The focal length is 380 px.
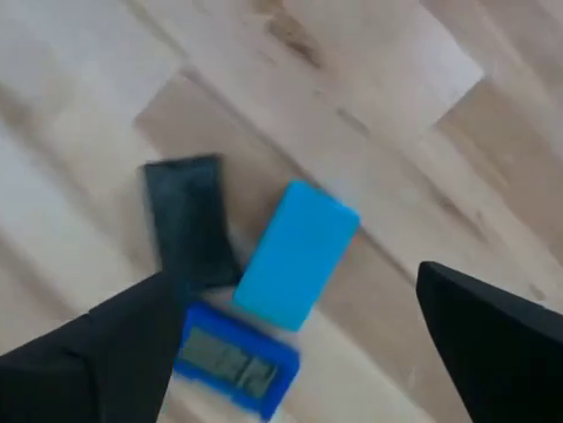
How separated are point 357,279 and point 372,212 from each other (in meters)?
0.034

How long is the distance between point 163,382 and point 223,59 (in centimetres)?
14.2

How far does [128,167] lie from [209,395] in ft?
0.405

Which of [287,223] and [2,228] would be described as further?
[2,228]

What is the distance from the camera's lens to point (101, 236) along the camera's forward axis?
188 millimetres

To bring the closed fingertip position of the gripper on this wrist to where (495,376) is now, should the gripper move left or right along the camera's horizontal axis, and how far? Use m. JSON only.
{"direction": "right", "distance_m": 0.034}

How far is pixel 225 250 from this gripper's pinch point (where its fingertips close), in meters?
0.071

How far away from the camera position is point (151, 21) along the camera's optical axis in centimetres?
17.4

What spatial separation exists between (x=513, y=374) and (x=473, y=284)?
2.2 centimetres

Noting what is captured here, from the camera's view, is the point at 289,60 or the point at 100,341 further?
the point at 289,60

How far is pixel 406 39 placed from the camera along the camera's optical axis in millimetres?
172

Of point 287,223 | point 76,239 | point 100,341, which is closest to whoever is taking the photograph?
point 100,341

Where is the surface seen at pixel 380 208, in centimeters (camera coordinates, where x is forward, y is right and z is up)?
(18.2, 4.7, 0.1)

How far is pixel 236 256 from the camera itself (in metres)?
0.185

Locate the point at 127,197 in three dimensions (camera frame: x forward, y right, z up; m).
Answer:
(0.185, -0.076, 0.007)

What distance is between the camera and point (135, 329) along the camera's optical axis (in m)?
0.071

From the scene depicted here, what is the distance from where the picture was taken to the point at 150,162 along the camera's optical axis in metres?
0.182

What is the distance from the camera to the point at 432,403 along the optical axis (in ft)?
0.635

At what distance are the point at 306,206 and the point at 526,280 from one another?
114 mm

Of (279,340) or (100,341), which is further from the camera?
(279,340)

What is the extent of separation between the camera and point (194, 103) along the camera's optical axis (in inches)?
7.03

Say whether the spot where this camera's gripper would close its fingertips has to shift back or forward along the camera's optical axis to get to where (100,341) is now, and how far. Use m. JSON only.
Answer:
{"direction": "back", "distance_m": 0.048}

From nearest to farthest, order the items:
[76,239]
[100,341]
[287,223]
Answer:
[100,341] → [287,223] → [76,239]

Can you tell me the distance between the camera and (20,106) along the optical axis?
0.594 feet

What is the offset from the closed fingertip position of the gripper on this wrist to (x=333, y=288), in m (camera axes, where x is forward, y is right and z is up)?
(0.078, 0.017, -0.019)

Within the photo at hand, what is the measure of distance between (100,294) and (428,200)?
170mm

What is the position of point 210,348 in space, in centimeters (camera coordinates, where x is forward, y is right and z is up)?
(17.8, -3.3, -6.4)
